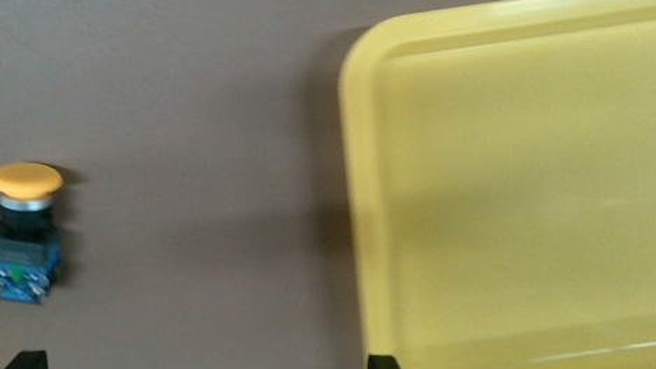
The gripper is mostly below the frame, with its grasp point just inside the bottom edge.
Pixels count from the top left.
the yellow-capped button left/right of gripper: left
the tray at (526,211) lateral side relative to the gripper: right
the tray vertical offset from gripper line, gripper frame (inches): up by 0.6
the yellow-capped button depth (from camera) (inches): 12.2
